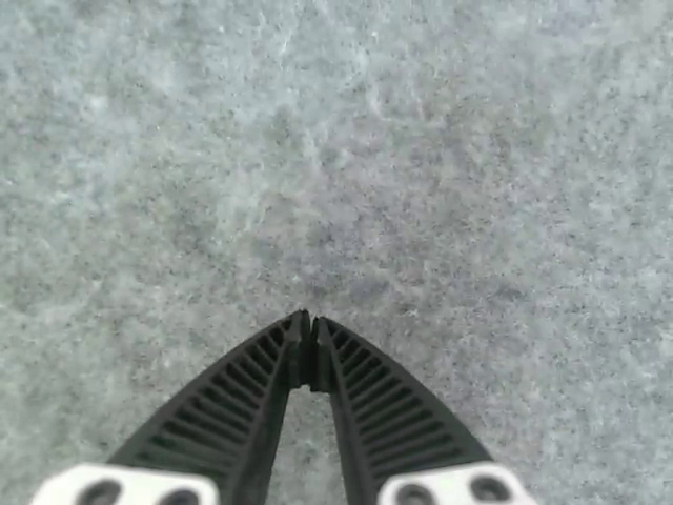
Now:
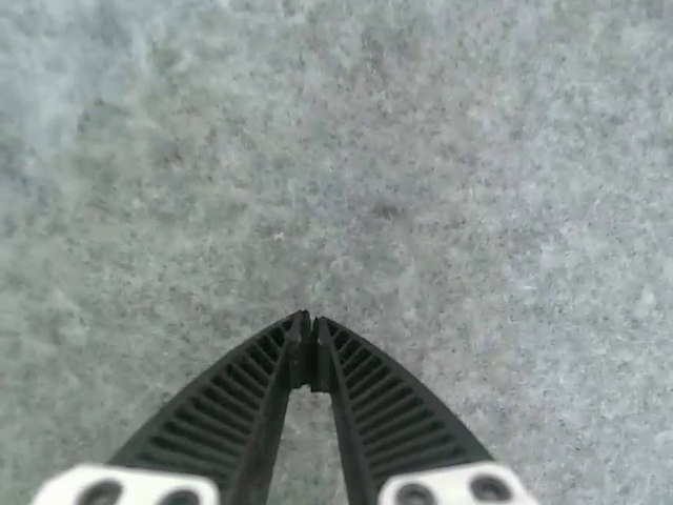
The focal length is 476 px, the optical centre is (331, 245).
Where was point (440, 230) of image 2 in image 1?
[561, 314]
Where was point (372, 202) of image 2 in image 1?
[497, 284]
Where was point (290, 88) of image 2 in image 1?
[426, 181]
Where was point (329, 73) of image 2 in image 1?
[461, 167]
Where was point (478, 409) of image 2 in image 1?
[596, 493]
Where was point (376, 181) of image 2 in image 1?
[502, 265]
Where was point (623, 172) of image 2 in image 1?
out of view
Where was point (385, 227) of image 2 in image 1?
[509, 309]
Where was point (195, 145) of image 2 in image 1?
[344, 229]
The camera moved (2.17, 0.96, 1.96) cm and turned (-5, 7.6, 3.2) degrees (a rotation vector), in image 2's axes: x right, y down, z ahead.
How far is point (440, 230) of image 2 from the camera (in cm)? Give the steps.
In image 1: (561, 314)
Lens distortion: small
With the camera's turn undone = (561, 314) rotated by (5, -7.6, -3.2) degrees = (488, 259)
Parallax in x = 488 - 440 = 48 px
Pixels from centre = 488 - 331 = 157 px
Depth = (focal length * move right - pixels from centre * move ahead) / parallax = (476 * 2.17 - 157 * 1.96) / 48 = (1032.92 - 307.72) / 48 = 725.2 / 48 = 15.1 cm
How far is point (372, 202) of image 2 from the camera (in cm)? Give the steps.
In image 1: (497, 284)
Lens distortion: small
With the camera's turn undone = (497, 284) rotated by (5, -7.6, -3.2) degrees = (429, 234)
Parallax in x = 429 - 372 = 57 px
Pixels from centre = 429 - 331 = 98 px
Depth = (focal length * move right - pixels from centre * move ahead) / parallax = (476 * 2.17 - 98 * 1.96) / 57 = (1032.92 - 192.08) / 57 = 840.84 / 57 = 14.8 cm
